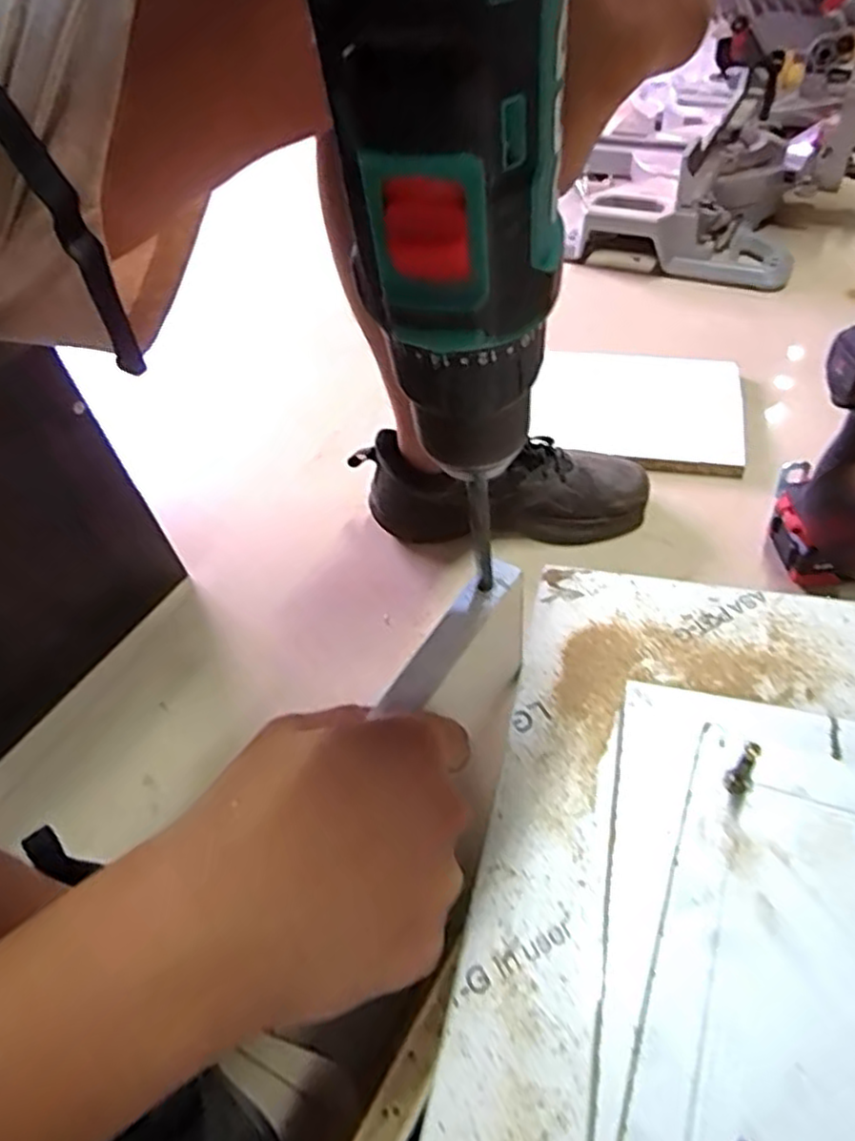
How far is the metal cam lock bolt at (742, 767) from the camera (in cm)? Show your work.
Endpoints: (756, 743), (730, 795)
True span ~ 2.4 cm
Span in the image = sqrt((756 - 730)**2 + (795 - 743)**2) = 58 px
Focal length ~ 700 px
Depth = focal length * true span / span in the image = 700 * 2.4 / 58 = 29.0 cm
